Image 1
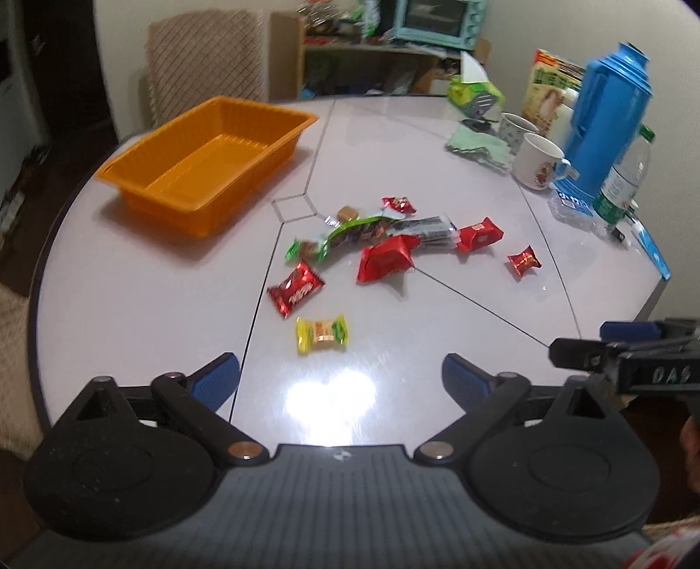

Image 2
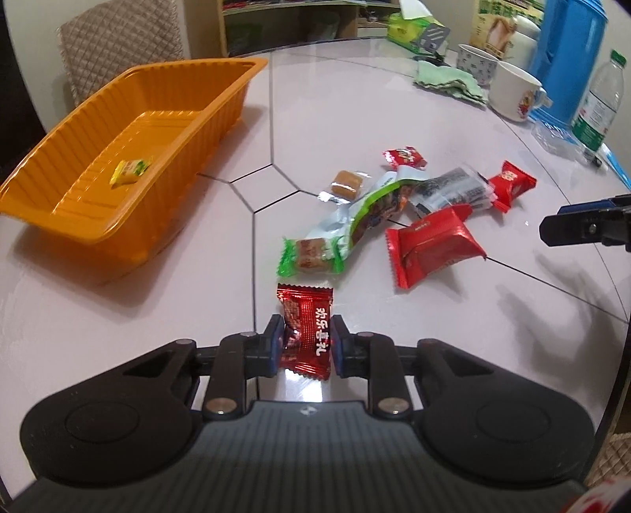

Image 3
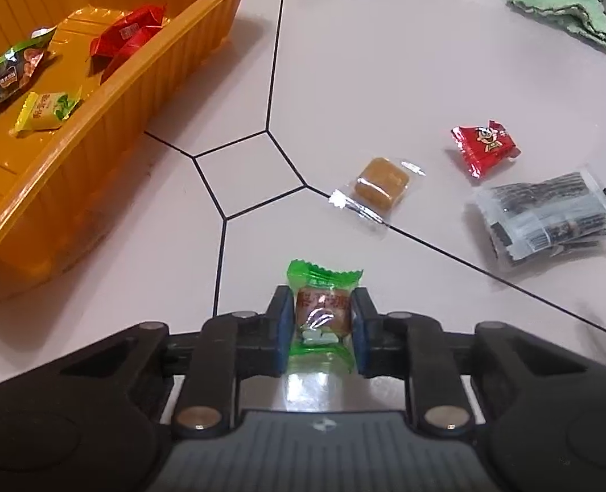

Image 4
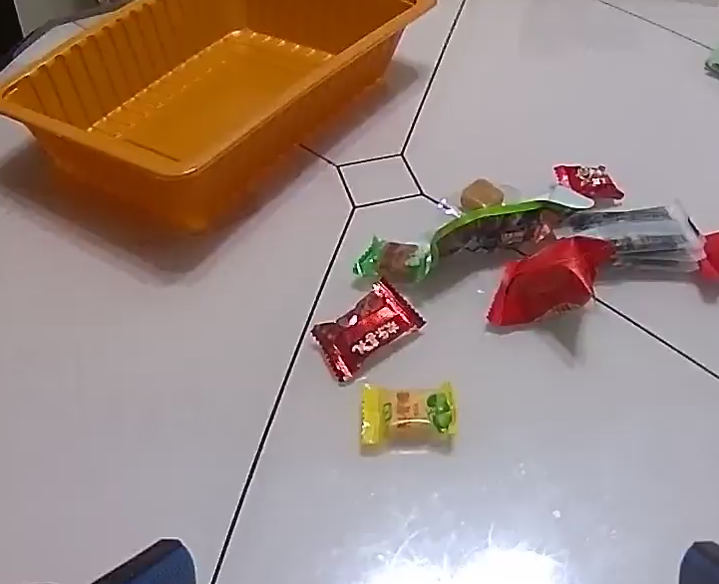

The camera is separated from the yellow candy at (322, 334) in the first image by 29.0 cm.
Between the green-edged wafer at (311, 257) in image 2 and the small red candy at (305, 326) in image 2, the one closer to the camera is the small red candy.
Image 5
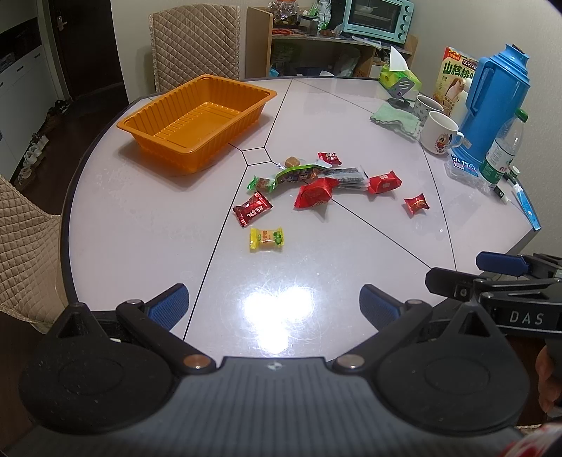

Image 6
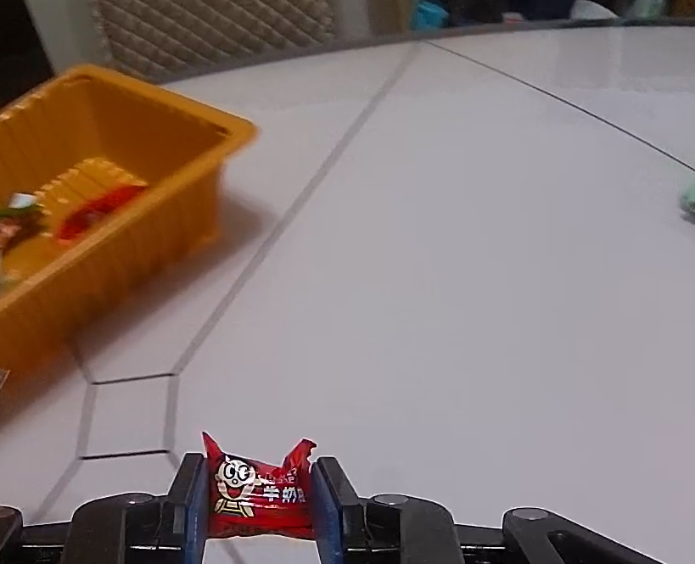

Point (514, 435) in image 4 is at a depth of 35.3 cm.
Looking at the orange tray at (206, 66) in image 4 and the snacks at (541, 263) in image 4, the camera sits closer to the snacks.
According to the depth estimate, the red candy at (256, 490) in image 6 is 13.1 cm from the camera.
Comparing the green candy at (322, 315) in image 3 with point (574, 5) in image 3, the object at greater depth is point (574, 5) in image 3.
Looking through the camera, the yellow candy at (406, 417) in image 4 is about 34.9 cm away.
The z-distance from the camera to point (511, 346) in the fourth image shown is 39.1 cm.
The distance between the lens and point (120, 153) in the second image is 28.3 cm.
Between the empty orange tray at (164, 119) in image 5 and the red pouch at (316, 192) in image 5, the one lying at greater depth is the empty orange tray.
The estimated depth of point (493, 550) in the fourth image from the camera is 31.2 cm.
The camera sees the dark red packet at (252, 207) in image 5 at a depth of 38.6 cm.
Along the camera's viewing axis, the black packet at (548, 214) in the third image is 18.3 cm out.
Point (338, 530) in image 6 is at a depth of 9.9 cm.
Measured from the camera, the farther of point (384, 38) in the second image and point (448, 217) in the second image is point (384, 38) in the second image.
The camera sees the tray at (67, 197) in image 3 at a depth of 17.0 cm.
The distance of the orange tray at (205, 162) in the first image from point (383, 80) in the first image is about 129.8 cm.
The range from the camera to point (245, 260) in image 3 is 19.2 cm.
